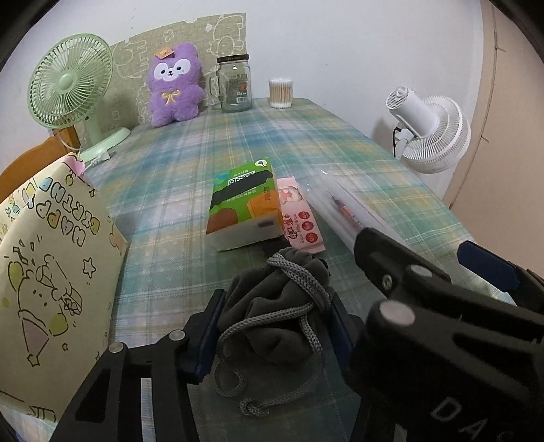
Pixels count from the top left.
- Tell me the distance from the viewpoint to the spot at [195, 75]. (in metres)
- approximately 0.408 metres
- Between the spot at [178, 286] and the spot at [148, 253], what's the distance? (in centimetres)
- approximately 4.6 centimetres
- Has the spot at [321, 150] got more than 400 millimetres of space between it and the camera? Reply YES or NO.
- NO
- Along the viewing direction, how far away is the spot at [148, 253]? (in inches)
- approximately 6.1 inches
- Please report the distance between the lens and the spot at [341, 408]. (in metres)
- approximately 0.074 metres
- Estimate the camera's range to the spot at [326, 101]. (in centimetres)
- approximately 57.9 centimetres
